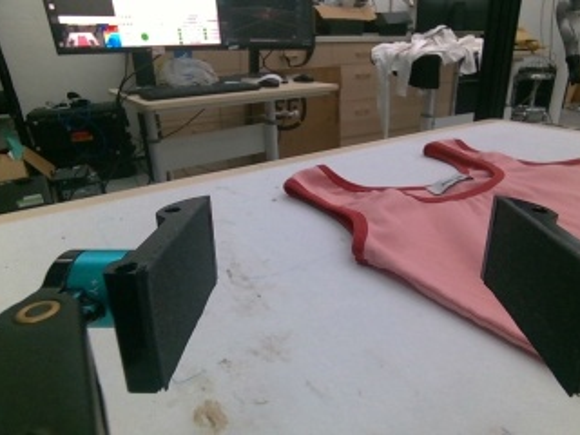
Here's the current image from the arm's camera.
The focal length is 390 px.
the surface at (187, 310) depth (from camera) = 0.09 meters
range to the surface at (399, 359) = 0.18 meters
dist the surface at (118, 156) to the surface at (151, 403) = 2.48 meters
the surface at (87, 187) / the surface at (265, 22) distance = 1.01 meters
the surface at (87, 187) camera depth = 1.56 meters
